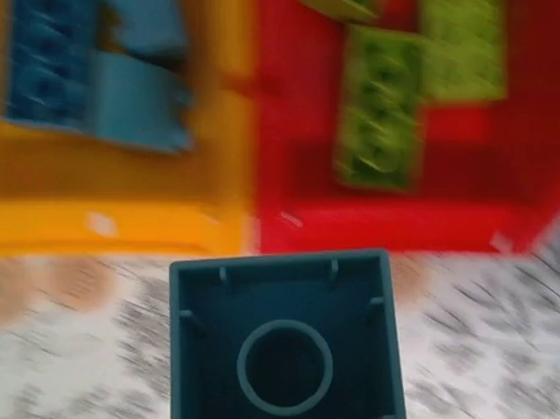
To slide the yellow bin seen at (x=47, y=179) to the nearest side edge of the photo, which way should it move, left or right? left
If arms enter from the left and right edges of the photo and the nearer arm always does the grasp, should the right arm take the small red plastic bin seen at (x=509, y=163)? yes
